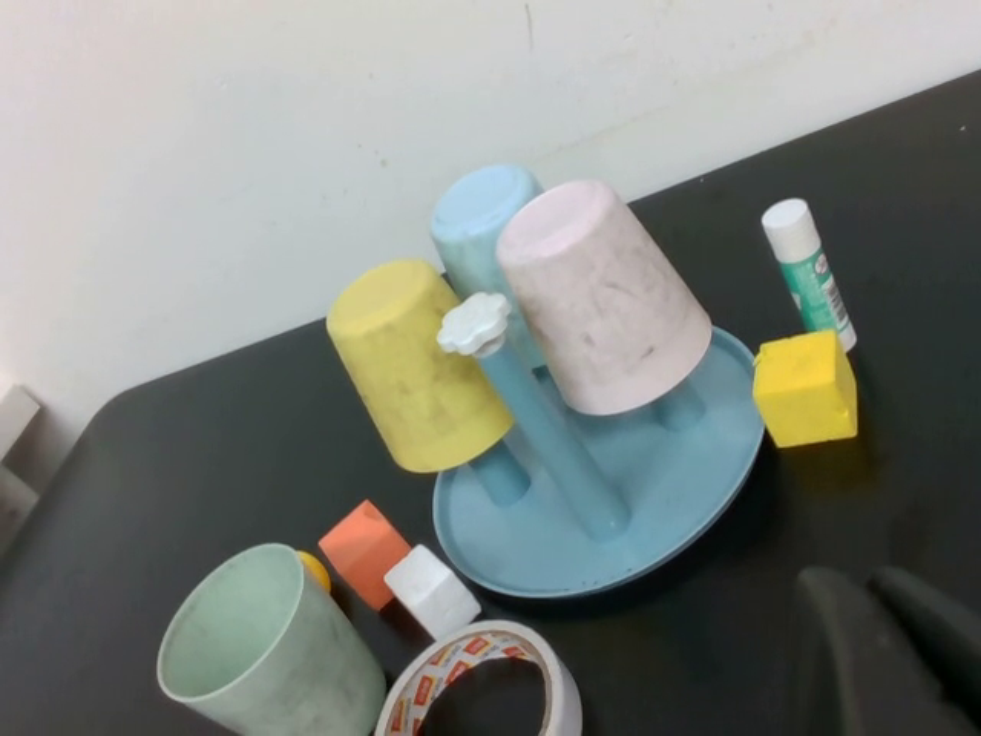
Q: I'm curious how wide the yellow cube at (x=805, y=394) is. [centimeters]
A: ~4.2 centimeters
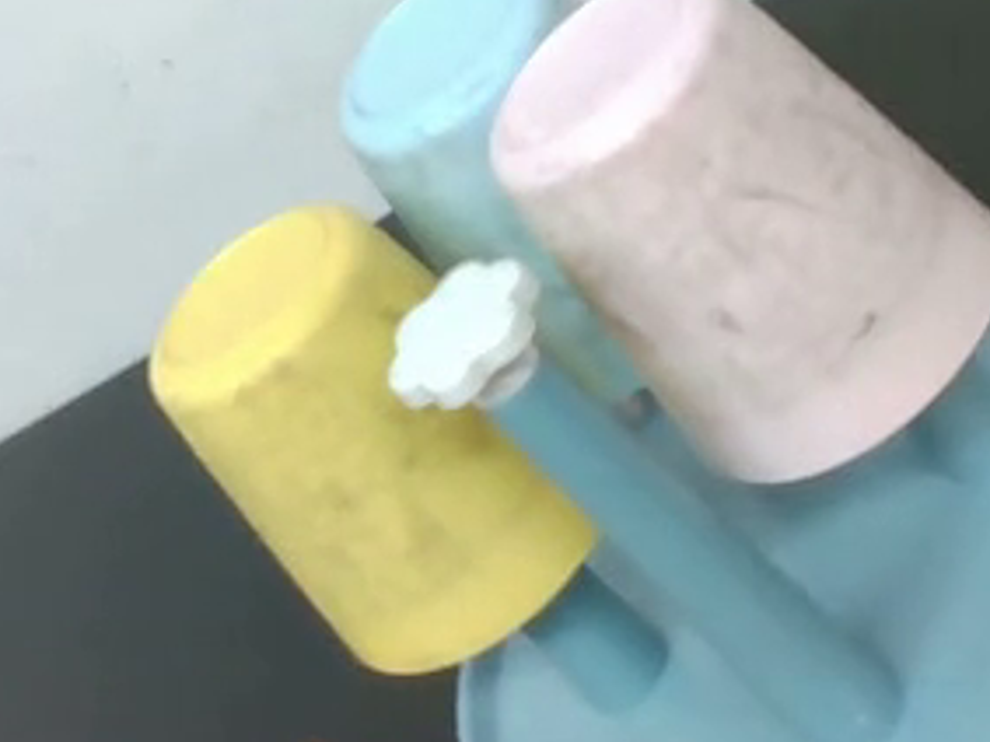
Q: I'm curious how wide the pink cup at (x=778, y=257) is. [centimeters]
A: ~5.9 centimeters
